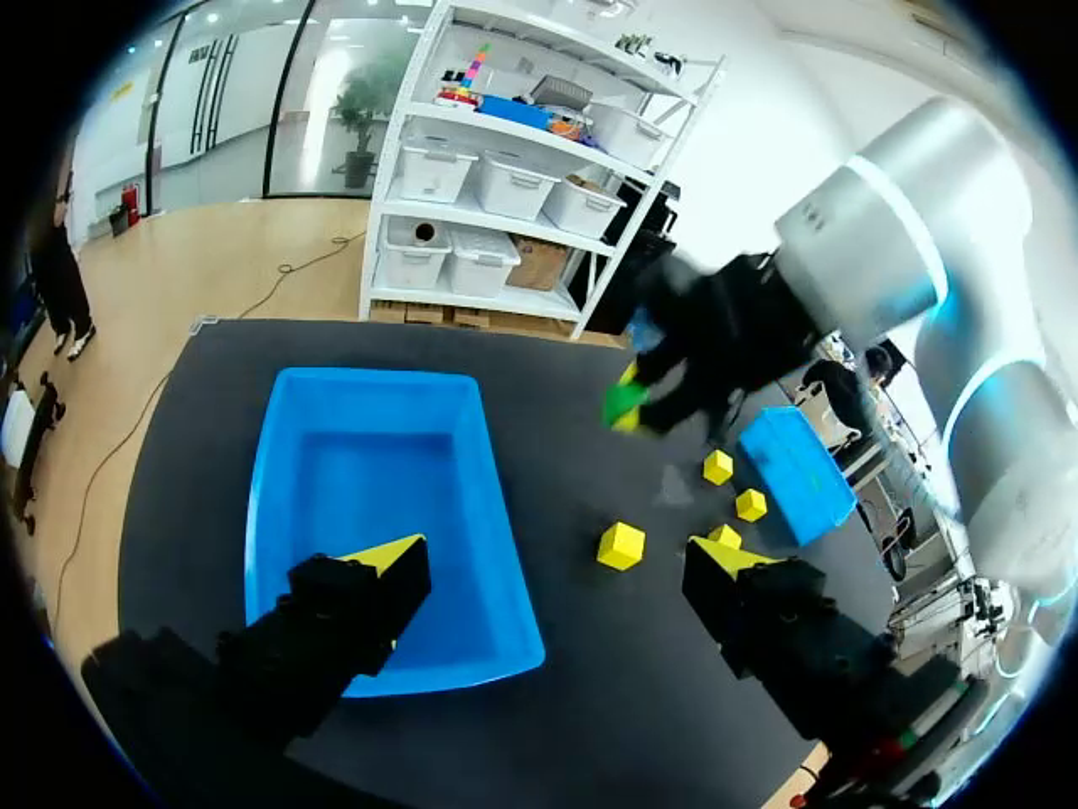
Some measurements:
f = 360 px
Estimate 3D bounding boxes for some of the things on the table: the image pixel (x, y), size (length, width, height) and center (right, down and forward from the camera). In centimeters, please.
- yellow cube: [622, 545], [3.6, 3.1, 2.9], [7.0, 13.0, 29.5] cm

